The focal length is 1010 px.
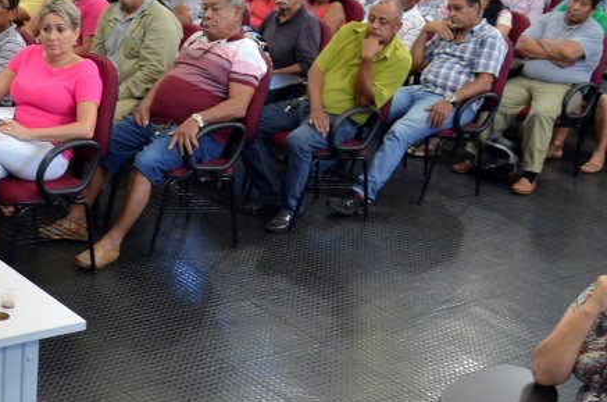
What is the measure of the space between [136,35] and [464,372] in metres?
2.40

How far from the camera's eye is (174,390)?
3.50m

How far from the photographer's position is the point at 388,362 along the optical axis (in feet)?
12.9

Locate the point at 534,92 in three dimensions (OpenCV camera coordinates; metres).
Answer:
(1.42, -0.67, 6.71)

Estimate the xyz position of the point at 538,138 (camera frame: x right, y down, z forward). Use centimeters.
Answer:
(140, -37, 646)

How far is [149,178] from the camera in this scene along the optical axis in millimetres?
4583

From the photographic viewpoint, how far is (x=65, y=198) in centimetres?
414

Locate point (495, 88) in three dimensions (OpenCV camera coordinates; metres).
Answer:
(1.05, -0.62, 5.91)

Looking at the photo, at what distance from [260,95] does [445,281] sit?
3.99 feet

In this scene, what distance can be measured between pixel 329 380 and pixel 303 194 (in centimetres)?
184

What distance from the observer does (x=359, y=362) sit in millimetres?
3912

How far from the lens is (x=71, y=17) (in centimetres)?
425

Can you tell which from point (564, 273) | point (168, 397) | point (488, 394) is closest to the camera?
point (488, 394)

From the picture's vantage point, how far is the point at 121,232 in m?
4.55

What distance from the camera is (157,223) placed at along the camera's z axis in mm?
4652

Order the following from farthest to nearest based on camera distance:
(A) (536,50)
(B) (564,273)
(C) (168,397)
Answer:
(A) (536,50) → (B) (564,273) → (C) (168,397)

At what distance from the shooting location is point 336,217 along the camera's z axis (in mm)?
5463

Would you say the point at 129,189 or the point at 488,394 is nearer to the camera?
the point at 488,394

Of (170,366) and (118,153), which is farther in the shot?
(118,153)

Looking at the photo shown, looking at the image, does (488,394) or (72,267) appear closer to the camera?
(488,394)

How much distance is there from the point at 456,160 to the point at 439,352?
9.74 feet

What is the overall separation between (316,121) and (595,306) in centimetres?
291

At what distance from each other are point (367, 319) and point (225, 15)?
1.56 m
